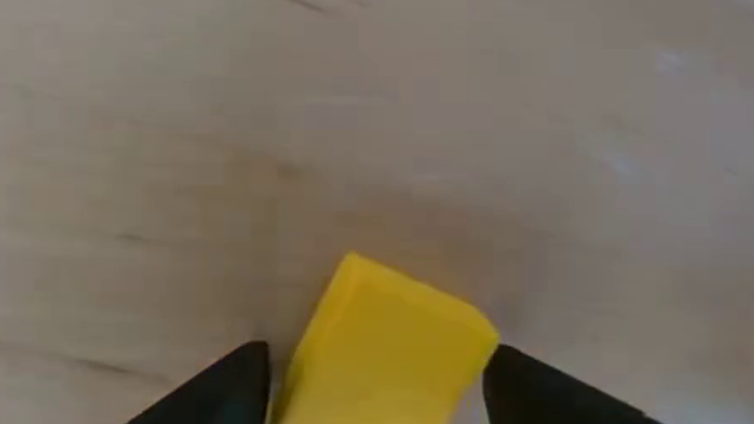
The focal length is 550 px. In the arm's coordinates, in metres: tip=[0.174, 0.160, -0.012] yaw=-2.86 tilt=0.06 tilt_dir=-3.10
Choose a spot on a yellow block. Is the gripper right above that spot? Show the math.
Yellow block: pixel (374, 407)
Where the gripper would land: (381, 360)
Gap right in the picture ≈ -0.003 m
Gap up in the picture ≈ -0.001 m
Picture right, in the arm's axes = (cos(yaw), sin(yaw)) = (cos(-2.86), sin(-2.86)) = (-0.961, -0.278)
Picture up, in the arm's axes = (-sin(yaw), cos(yaw)) = (0.278, -0.961)
Move = gap right × picture right + gap up × picture up = -0.003 × (-0.961, -0.278) + (-0.001) × (0.278, -0.961) = (0.003, 0.002) m
New position = tip + move = (0.174, 0.160) + (0.003, 0.002) = (0.177, 0.162) m
Distance to move = √(0.003² + 0.002²) = 0.004 m
Lined up (within 0.02 m)? 0.004 < 0.02, so yes
